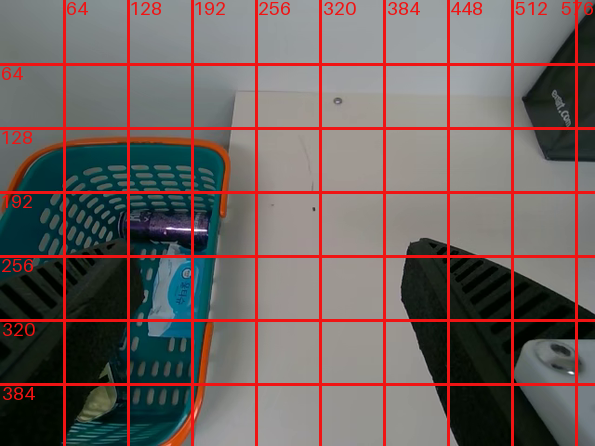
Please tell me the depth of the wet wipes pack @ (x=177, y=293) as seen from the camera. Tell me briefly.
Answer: 0.549 m.
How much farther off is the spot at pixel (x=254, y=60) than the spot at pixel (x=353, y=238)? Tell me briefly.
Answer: Looks like 0.074 m.
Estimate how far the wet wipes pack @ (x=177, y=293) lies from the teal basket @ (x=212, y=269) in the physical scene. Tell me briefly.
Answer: About 0.174 m apart.
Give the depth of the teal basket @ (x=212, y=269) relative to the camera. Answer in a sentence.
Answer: It's about 0.409 m away.
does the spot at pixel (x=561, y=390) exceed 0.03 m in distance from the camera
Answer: yes
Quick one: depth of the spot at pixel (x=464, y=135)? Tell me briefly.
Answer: Somewhere near 0.569 m.
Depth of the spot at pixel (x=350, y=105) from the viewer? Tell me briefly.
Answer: Around 0.596 m.
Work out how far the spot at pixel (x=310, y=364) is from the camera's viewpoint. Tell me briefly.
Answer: 0.414 m.
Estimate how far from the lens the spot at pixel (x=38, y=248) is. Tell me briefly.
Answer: 0.470 m, roughly.
